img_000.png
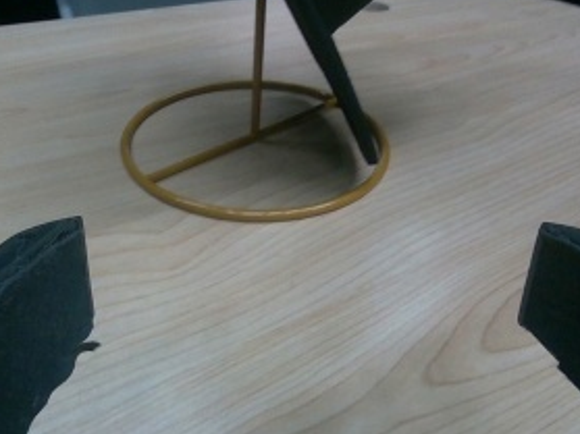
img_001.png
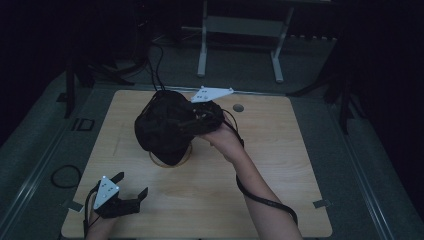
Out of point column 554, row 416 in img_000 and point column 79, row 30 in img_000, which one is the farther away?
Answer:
point column 79, row 30 in img_000
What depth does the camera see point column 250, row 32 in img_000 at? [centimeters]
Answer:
44.1
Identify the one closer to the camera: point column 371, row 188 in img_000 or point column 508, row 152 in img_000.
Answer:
point column 371, row 188 in img_000
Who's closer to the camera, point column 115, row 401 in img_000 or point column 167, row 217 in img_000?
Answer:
point column 115, row 401 in img_000
